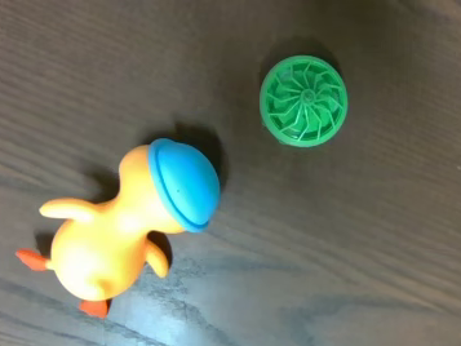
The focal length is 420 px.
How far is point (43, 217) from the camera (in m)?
0.25
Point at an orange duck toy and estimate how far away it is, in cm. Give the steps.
Position in the image: (165, 202)
Edges: (55, 273), (212, 167)
Apparent size = sqrt((212 - 55)^2 + (273 - 167)^2) = 189 px
Real size: about 10.0 cm
Distance from the camera = focal length * real size / apparent size = 420 * 10.0 / 189 = 22.2 cm
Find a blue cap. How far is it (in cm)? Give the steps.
Position in the image: (182, 172)
Edges: (165, 138), (207, 224)
Apparent size = sqrt((207 - 165)^2 + (224 - 138)^2) = 96 px
Real size: about 5.0 cm
Distance from the camera = focal length * real size / apparent size = 420 * 5.0 / 96 = 21.9 cm
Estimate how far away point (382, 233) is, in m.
0.28
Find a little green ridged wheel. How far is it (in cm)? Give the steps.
Position in the image: (304, 97)
Edges: (303, 56), (303, 146)
Apparent size = 146 - 56 = 90 px
Real size: about 5.1 cm
Distance from the camera = focal length * real size / apparent size = 420 * 5.1 / 90 = 23.8 cm
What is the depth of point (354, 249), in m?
0.28
